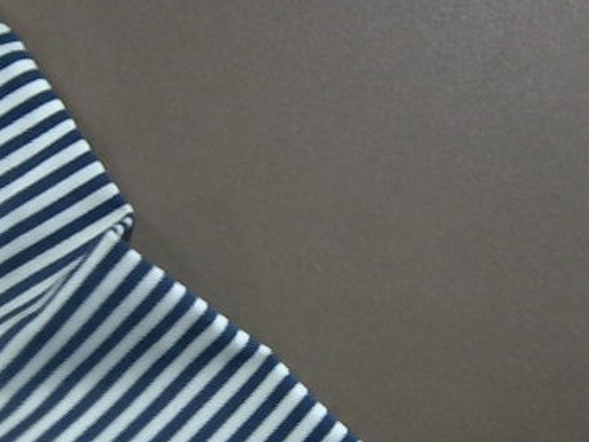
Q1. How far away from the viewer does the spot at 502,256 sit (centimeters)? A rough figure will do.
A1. Around 17 cm.

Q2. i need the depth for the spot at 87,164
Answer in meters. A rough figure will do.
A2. I'd estimate 0.18 m.

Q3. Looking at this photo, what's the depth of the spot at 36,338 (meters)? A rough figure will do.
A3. The spot at 36,338 sits about 0.18 m away.

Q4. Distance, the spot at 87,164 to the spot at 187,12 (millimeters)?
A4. approx 45 mm

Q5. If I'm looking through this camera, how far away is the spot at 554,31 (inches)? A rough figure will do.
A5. I'd say 7 in.

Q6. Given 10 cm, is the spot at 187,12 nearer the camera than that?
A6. Nope

